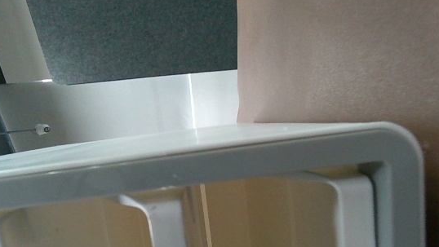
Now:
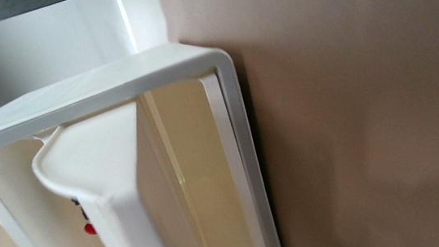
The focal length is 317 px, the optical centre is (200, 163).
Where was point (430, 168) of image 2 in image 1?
out of view
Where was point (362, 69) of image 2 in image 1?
out of view
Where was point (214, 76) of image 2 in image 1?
[365, 180]
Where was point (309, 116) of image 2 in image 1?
out of view
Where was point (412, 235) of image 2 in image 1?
out of view
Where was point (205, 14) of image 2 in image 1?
[331, 77]
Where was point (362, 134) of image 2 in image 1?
out of view
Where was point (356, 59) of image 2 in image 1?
out of view
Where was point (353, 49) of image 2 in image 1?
out of view
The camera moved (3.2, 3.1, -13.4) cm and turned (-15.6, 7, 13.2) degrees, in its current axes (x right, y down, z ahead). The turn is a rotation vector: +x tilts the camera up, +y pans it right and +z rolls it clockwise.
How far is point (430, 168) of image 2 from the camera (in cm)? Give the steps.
Same point in image 1: out of view, so can't triangulate
Estimated depth ≈ 9.6 cm
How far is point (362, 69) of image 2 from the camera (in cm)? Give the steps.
Same point in image 1: out of view, so can't triangulate
Estimated depth ≈ 11.1 cm
